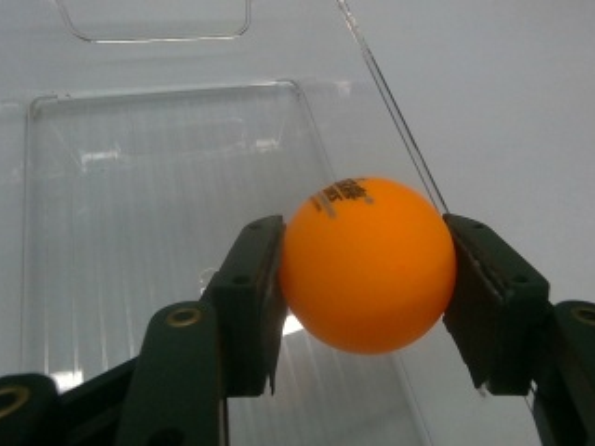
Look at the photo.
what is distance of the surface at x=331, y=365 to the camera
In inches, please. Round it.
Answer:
7 inches
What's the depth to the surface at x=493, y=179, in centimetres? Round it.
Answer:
25 centimetres
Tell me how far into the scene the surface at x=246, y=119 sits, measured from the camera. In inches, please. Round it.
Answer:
10 inches
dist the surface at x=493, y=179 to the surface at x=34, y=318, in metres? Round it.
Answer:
0.26 metres
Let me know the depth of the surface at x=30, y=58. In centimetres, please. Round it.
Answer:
24 centimetres
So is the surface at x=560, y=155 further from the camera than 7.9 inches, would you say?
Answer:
yes
